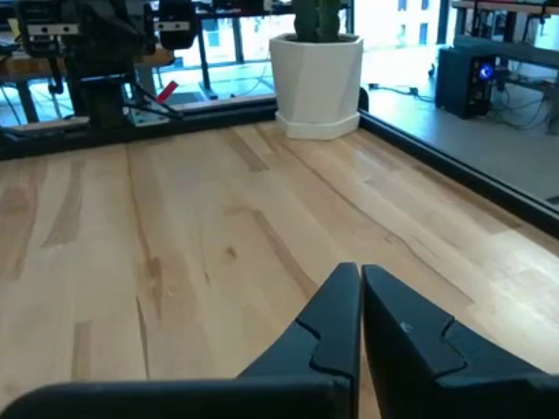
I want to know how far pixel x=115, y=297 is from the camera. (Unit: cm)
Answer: Depth: 36.4 centimeters.
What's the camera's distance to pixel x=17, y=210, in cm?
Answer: About 51.4 centimeters from the camera.
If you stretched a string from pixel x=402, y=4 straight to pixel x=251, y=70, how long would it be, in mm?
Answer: Straight line: 1688 millimeters.
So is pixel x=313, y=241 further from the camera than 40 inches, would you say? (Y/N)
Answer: N
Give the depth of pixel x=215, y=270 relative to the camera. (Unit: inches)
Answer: It's 15.3 inches away.
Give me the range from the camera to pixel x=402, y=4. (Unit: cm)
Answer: About 395.3 centimeters from the camera.
